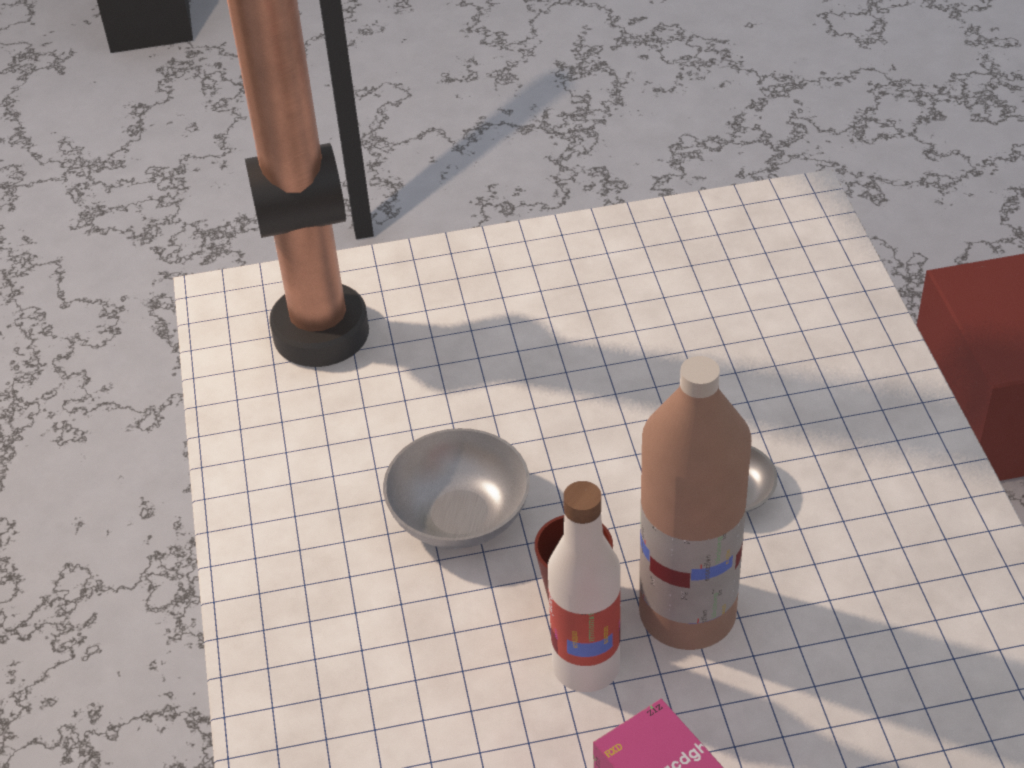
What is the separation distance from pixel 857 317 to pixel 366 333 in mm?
519

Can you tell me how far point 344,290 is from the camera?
1.767 m

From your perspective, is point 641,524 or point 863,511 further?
point 863,511

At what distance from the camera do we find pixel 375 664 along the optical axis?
1.477 meters

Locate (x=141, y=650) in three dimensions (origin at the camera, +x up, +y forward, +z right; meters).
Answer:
(-0.414, 2.577, -0.576)

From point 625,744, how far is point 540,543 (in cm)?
29.3

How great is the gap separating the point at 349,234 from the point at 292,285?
1568 mm

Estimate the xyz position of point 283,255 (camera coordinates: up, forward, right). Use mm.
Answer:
(128, 1659, -228)

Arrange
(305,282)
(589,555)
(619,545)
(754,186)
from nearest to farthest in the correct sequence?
(589,555) < (619,545) < (305,282) < (754,186)

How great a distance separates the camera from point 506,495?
1589 mm

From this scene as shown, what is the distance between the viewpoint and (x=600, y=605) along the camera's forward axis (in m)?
1.360

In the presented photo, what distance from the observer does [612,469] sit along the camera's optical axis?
162.2cm

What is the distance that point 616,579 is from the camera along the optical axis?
4.451 ft

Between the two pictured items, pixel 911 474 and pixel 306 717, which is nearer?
pixel 306 717

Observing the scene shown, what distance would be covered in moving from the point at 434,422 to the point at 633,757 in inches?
21.78

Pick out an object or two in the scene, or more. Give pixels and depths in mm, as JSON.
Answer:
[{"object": "bottle", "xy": [584, 595], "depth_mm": 1346}]

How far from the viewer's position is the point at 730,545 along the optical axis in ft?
4.535

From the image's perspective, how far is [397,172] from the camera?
3365 millimetres
